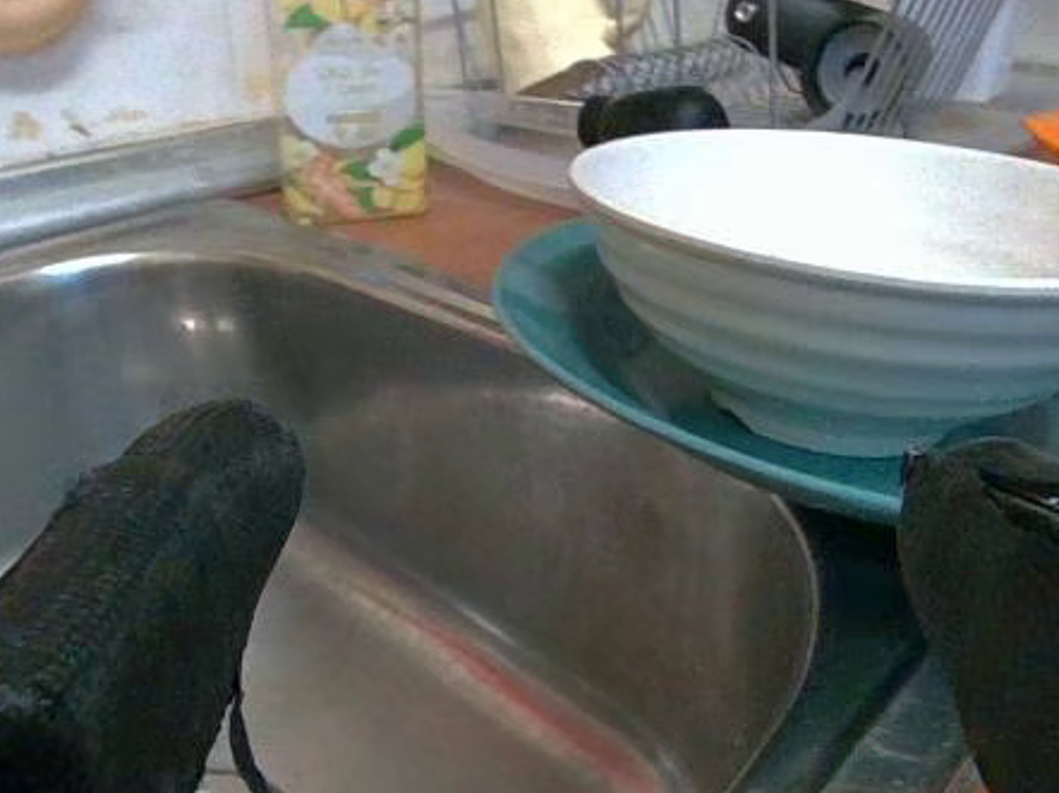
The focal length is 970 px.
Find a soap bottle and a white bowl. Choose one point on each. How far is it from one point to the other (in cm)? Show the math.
Soap bottle: at (343, 5), depth ≈ 45.8 cm
White bowl: at (870, 295), depth ≈ 19.4 cm
Offset in the image plane ≈ 22.0 cm
Depth offset = 45.8 - 19.4 = 26.4 cm
Straight-line distance = √(offset in the image plane² + depth offset²) = √(22.0² + 26.4²) = 34.4 cm
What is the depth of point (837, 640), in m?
0.212
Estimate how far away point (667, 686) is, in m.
0.347
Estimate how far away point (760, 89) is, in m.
0.599
